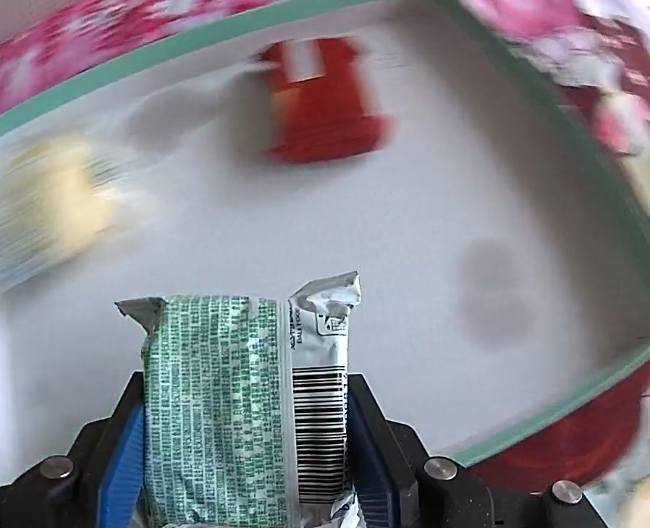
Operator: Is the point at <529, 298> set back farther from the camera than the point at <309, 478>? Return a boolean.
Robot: true
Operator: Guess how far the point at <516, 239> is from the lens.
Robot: About 17.9cm from the camera.
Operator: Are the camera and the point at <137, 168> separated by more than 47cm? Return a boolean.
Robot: false
